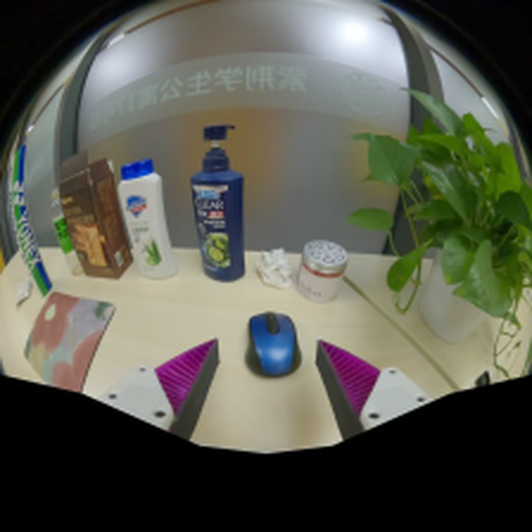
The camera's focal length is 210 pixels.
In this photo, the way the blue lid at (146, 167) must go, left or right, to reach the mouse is right.
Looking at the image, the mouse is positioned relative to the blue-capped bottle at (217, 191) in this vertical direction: down.
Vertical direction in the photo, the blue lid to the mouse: down.
